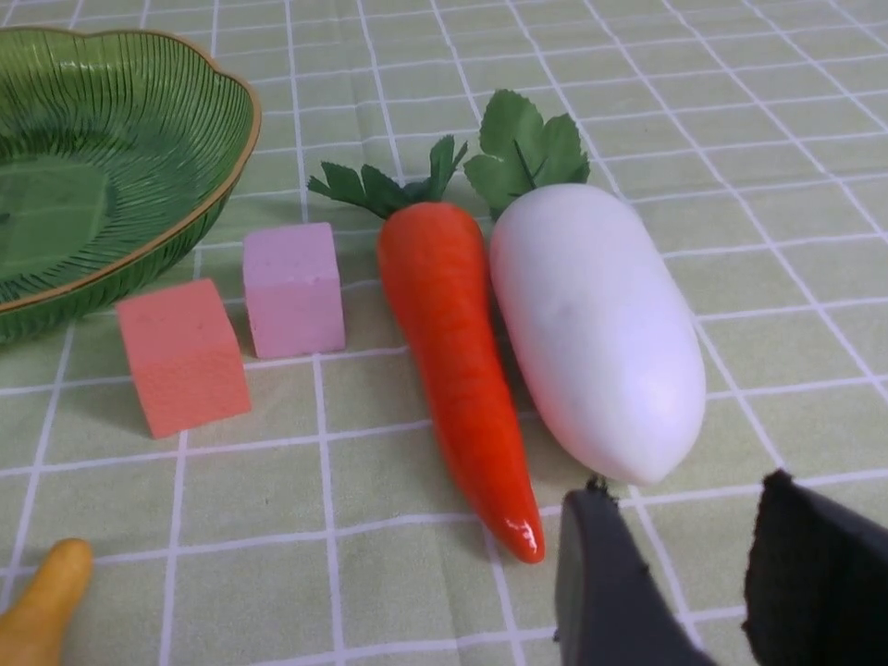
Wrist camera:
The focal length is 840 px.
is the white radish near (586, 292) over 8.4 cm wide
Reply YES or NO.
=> NO
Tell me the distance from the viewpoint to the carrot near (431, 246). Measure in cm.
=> 32.9 cm
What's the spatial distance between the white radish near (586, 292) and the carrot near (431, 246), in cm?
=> 7.0 cm
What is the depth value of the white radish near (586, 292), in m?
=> 0.281 m
